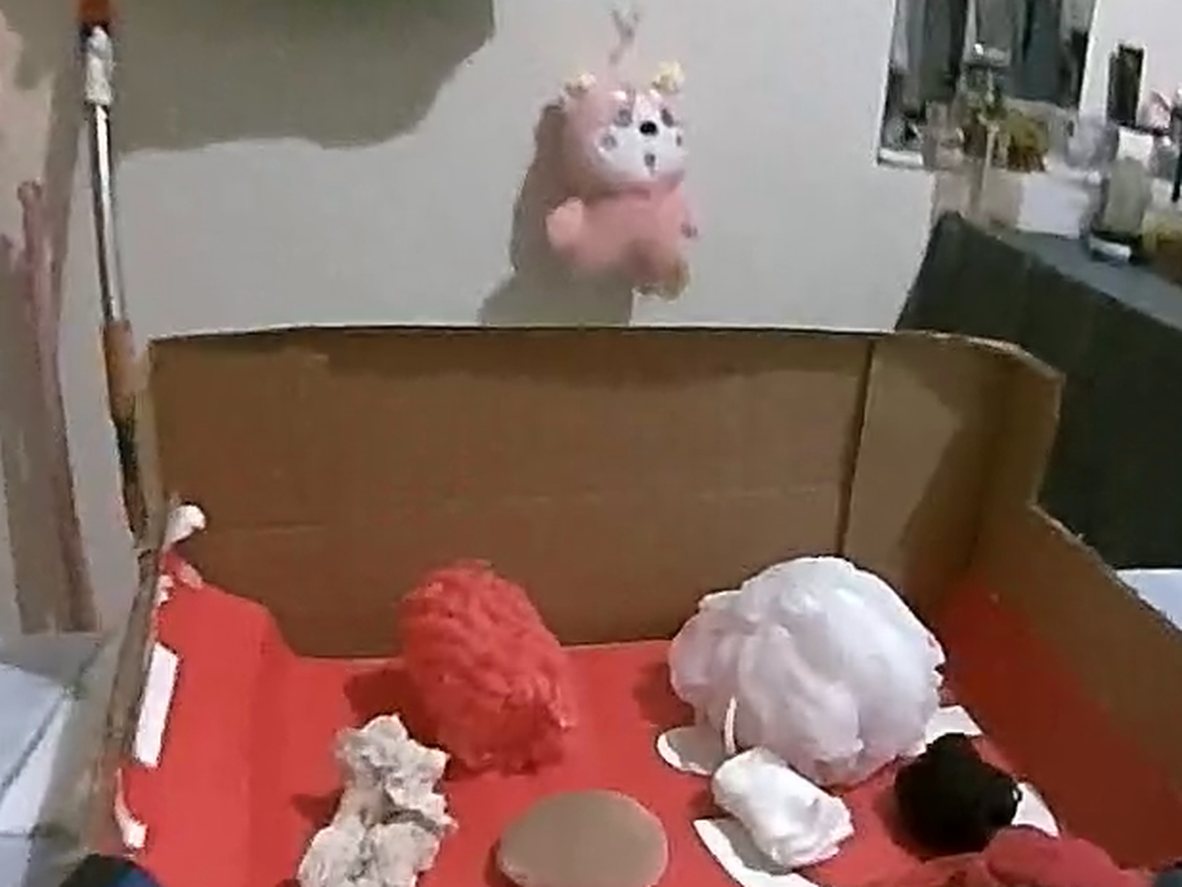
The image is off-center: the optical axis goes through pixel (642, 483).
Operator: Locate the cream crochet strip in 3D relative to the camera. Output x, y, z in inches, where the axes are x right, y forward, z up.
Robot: (-3.3, 13.2, -3.9)
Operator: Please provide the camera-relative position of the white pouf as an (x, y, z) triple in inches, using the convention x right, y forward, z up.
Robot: (2.1, 16.0, -1.9)
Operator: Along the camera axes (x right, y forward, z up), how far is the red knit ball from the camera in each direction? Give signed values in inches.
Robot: (-2.3, 15.6, -1.8)
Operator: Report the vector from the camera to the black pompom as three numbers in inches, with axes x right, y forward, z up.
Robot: (4.0, 15.1, -3.6)
